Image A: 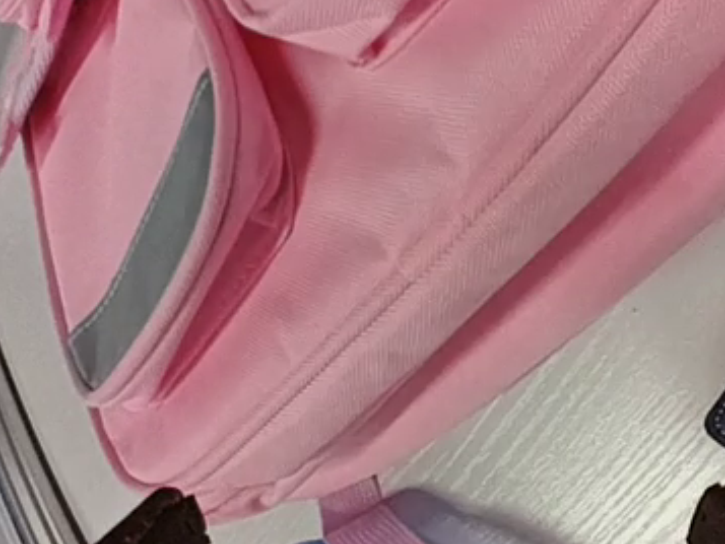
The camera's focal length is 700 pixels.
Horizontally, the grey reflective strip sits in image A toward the left.
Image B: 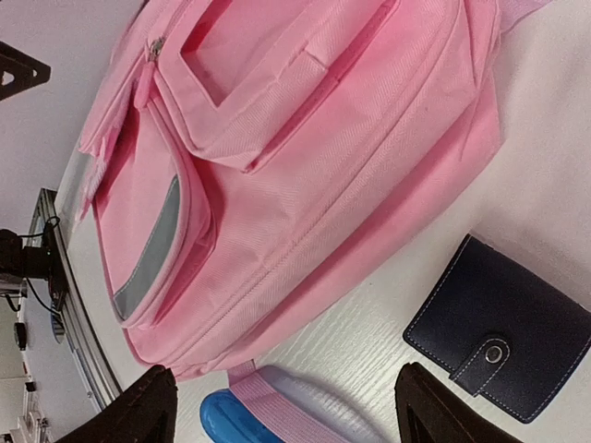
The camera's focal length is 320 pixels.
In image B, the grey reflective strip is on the left.
